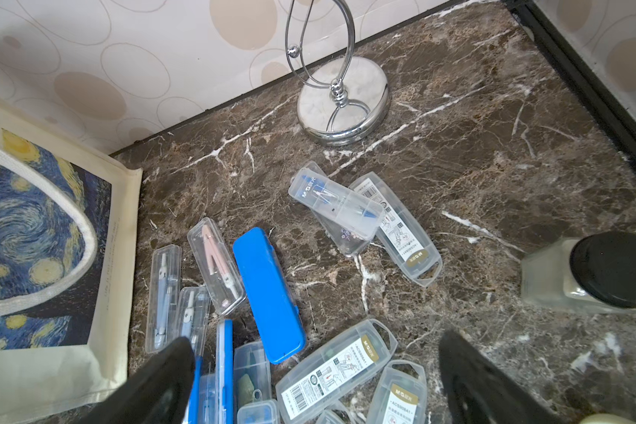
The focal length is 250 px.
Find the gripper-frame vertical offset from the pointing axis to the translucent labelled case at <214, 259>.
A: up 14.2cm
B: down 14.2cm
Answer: B: down 14.2cm
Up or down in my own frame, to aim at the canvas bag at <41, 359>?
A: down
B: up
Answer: A: down
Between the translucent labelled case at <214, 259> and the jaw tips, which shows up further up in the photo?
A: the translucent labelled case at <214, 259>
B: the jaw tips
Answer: A: the translucent labelled case at <214, 259>
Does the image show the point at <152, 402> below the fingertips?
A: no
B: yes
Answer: B: yes
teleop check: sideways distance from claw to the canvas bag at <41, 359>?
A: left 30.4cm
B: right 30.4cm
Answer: A: left 30.4cm
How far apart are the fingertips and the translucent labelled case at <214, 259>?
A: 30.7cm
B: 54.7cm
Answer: A: 30.7cm
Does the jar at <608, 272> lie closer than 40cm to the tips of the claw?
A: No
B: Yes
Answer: B: Yes
